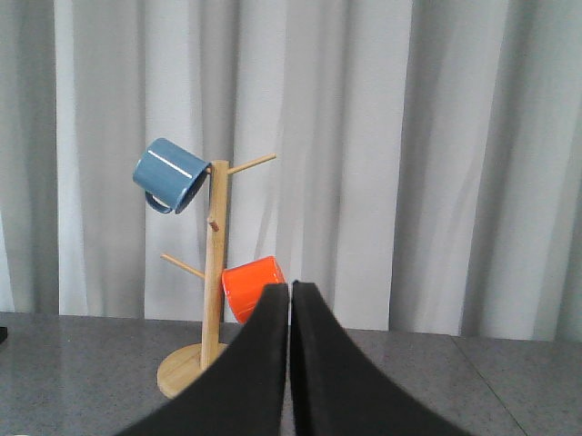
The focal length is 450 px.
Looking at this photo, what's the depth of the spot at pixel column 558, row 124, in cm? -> about 68.0 centimeters
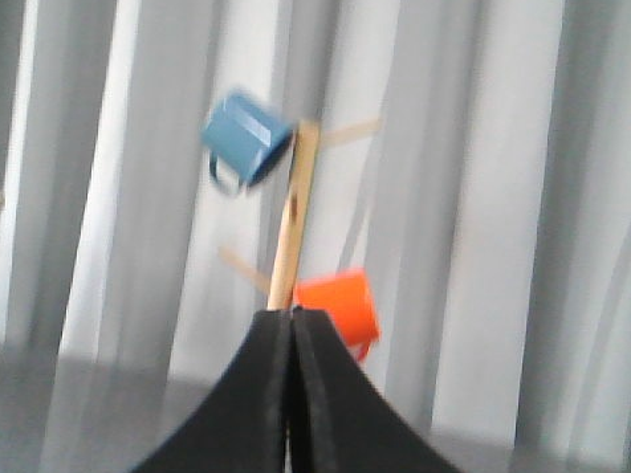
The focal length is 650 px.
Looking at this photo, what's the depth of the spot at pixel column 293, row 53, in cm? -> about 77.0 centimeters
